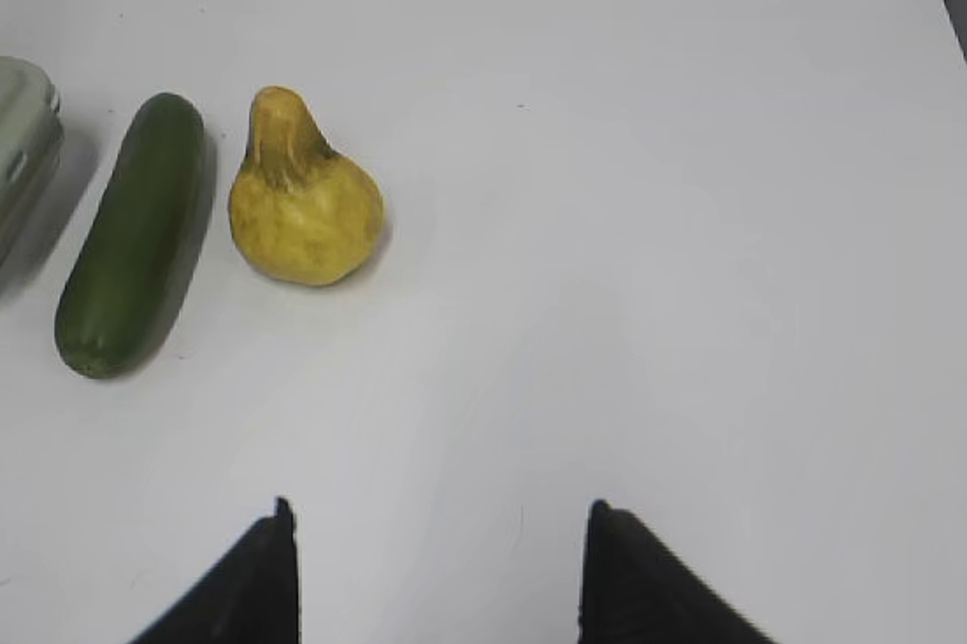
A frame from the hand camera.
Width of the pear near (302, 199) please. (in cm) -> 7.4 centimetres
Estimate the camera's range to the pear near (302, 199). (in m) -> 0.386 metres
